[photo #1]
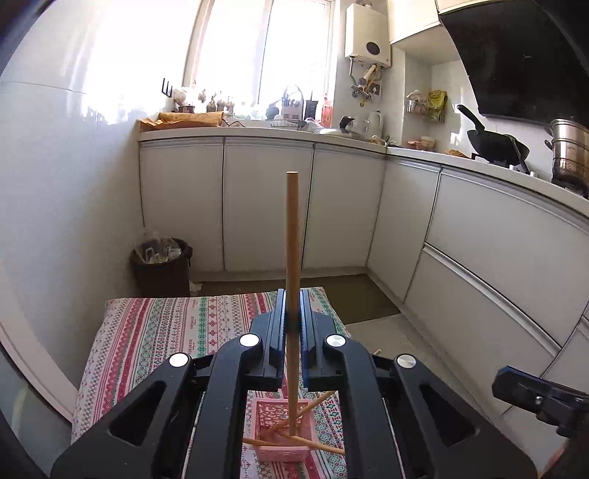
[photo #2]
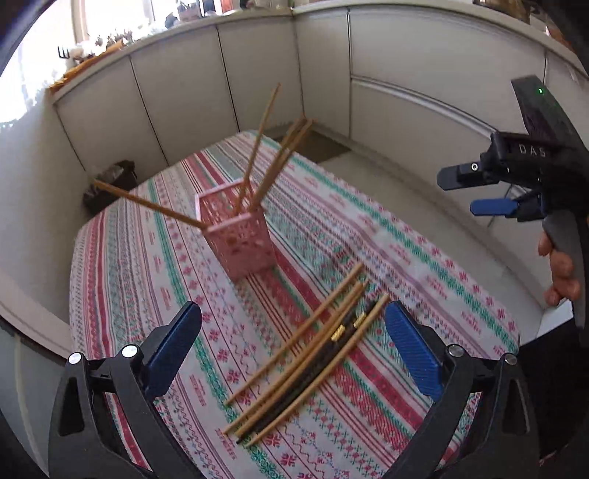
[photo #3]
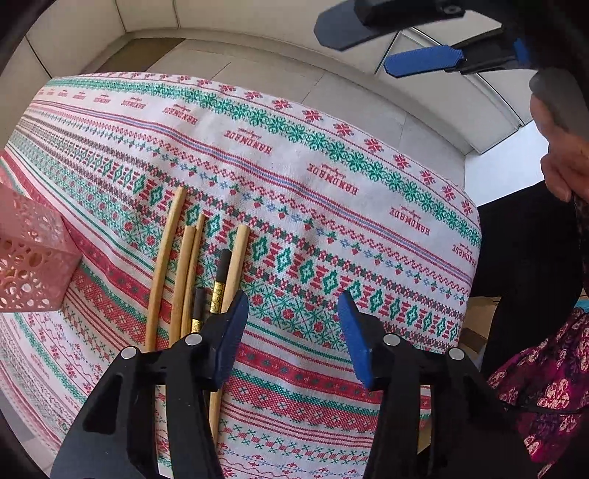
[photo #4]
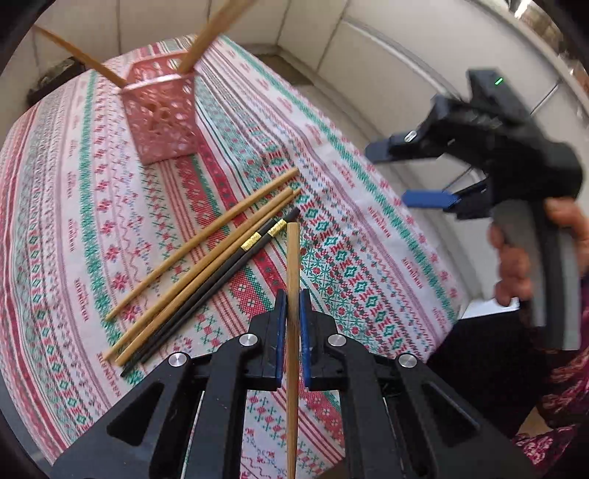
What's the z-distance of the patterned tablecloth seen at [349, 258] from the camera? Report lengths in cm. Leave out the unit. 19.4
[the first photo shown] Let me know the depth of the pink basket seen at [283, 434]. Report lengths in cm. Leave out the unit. 20.5
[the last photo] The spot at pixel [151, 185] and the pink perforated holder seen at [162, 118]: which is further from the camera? spot at pixel [151, 185]
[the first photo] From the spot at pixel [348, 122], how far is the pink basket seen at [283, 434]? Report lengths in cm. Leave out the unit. 128.9
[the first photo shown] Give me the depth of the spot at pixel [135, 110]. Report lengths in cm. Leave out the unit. 65.5
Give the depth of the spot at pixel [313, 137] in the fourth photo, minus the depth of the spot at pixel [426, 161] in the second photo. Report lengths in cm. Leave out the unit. -45.1
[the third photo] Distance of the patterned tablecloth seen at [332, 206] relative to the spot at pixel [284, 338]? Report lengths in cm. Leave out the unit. 9.6
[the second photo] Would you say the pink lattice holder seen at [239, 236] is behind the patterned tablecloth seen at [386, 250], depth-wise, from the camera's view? nope
